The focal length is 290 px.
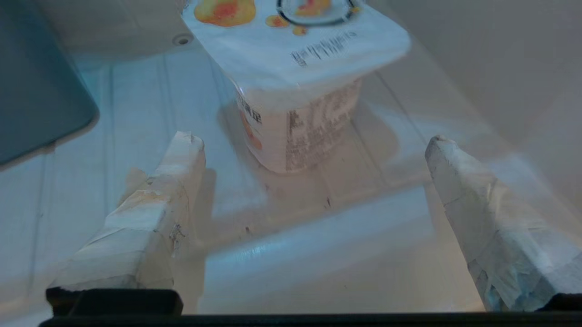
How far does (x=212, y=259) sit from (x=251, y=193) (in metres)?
0.031

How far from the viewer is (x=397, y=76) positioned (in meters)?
0.162

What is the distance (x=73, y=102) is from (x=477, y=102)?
0.204 m

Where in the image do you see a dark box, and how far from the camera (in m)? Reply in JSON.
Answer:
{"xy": [36, 91], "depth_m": 0.128}

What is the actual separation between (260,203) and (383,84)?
0.092 metres

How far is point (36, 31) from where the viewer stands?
0.121 metres

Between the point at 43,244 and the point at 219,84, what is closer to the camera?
the point at 43,244

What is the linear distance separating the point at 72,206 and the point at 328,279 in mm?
118

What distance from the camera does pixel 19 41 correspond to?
115 mm

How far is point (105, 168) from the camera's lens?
0.471 feet

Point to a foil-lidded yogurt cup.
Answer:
(299, 123)

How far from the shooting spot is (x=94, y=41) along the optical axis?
0.624 ft

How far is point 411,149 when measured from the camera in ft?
0.458

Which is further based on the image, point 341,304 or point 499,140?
point 499,140

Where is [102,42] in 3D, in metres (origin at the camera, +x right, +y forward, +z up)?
(-0.120, 0.188, 0.078)

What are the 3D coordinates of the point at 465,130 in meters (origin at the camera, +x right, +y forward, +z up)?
(0.086, 0.146, 0.017)

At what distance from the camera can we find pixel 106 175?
14.1 centimetres

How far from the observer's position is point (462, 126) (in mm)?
147
